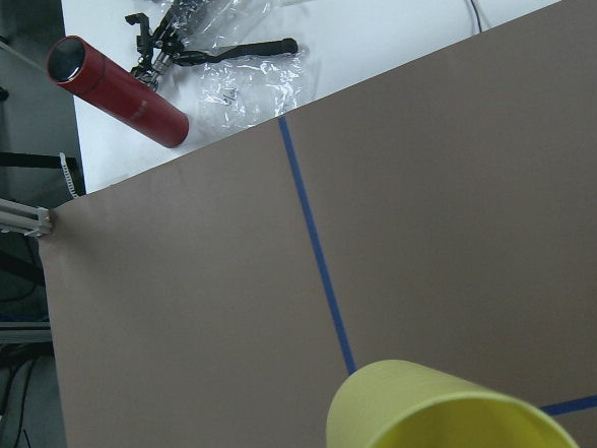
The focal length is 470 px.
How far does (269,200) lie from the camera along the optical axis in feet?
1.906

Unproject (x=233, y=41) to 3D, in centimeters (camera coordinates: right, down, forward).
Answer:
(-10.2, -28.6, 74.6)

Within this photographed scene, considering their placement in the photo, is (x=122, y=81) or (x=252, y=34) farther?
(x=252, y=34)

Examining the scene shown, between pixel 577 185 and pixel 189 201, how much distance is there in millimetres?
447

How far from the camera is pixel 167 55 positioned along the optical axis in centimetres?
75.4

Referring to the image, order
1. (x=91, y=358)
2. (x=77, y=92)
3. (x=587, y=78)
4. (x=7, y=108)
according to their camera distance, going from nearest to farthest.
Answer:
(x=587, y=78) → (x=77, y=92) → (x=91, y=358) → (x=7, y=108)

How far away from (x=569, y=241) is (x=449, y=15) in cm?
35.9

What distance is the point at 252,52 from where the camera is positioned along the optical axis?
2.364 ft

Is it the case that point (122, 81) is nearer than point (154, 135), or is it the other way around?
point (122, 81)

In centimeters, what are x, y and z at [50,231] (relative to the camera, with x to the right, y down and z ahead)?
(-36.0, 1.0, 68.7)

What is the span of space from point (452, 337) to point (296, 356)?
0.171 metres

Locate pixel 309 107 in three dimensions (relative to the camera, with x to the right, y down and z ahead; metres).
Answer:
(0.013, -0.144, 0.586)

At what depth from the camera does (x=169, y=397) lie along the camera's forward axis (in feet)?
1.894

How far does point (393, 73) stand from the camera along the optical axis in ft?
1.830

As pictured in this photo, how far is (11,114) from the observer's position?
2.031m

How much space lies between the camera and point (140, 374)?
1.958 feet

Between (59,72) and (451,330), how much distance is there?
1.769 ft

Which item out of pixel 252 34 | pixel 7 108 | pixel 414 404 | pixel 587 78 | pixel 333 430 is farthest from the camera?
pixel 7 108

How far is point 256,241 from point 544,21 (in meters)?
0.404

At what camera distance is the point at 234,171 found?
0.605 meters

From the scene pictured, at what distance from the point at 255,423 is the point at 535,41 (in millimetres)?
524

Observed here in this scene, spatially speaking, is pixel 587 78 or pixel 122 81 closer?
pixel 587 78

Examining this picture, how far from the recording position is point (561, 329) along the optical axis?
452mm
